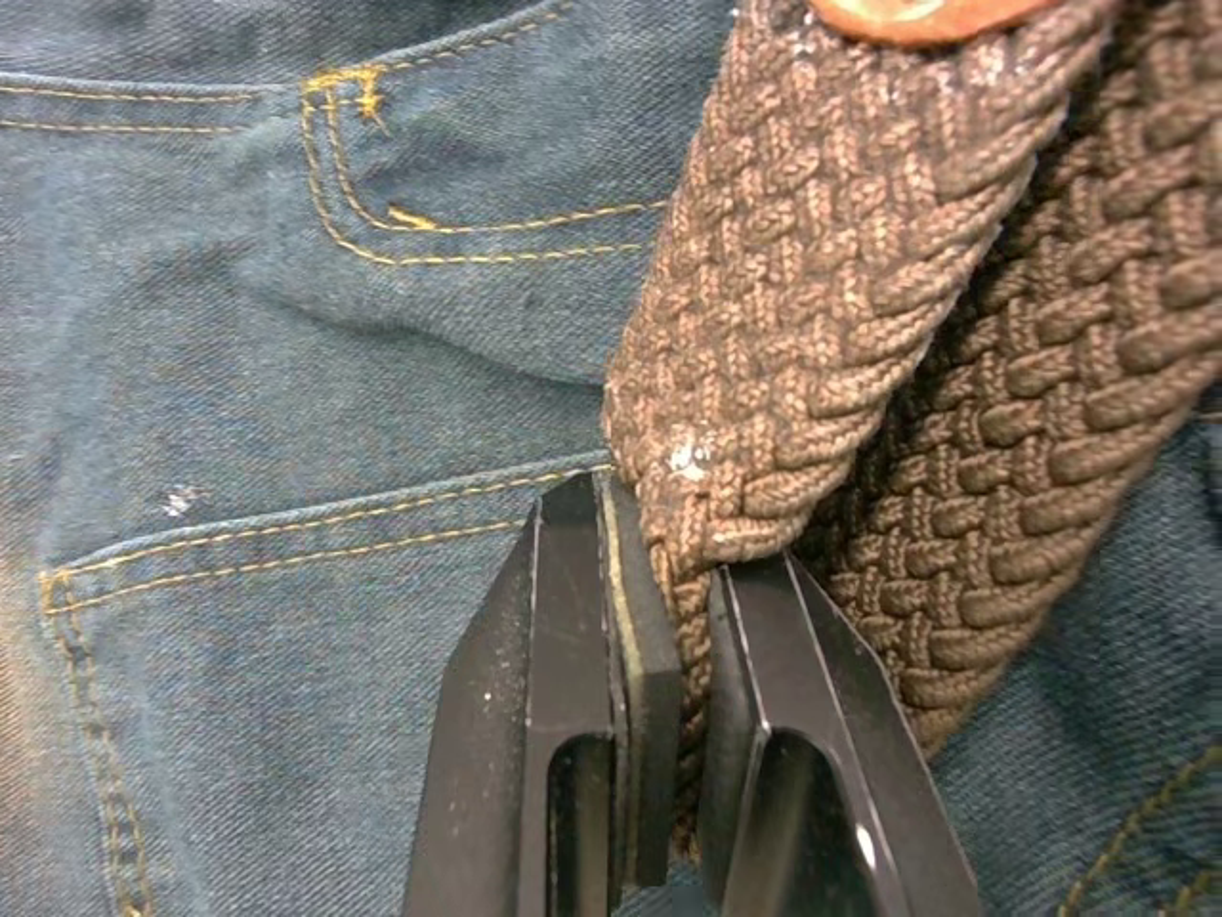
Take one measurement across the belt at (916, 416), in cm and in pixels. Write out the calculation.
Actual size ≈ 5.5 cm
Opposite edges: (604, 416), (1186, 416)
Size in the image = 1186 - 604 = 582 px
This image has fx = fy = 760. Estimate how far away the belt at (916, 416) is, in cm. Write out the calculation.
Distance = focal length * actual size / size in the image = 760 * 5.5 / 582 = 7.2 cm
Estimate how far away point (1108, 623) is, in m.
0.082
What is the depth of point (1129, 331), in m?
0.063
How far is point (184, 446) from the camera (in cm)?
13.4
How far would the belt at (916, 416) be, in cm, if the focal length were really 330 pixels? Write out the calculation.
Distance = focal length * actual size / size in the image = 330 * 5.5 / 582 = 3.1 cm
